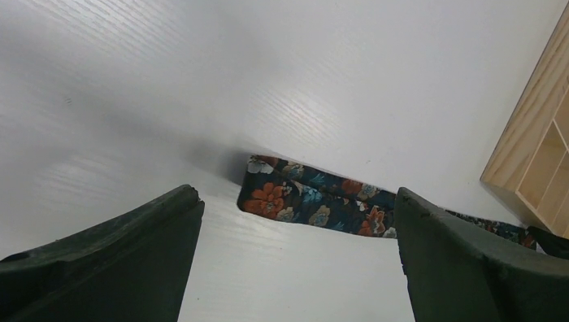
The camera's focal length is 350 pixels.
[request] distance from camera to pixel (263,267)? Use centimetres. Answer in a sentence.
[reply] Its depth is about 30.2 cm.
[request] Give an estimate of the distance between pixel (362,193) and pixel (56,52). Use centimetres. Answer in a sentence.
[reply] It's about 25.5 cm.
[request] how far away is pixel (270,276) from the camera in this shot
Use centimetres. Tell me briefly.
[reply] Roughly 30.9 cm.
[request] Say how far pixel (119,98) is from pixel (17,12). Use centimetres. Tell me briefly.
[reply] Best guess: 5.6 cm.
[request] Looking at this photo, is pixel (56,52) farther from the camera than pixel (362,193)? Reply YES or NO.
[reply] NO
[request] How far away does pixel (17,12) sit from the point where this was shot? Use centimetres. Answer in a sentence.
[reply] That's 16.6 cm.
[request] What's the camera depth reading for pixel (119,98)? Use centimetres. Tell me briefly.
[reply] Roughly 20.0 cm.
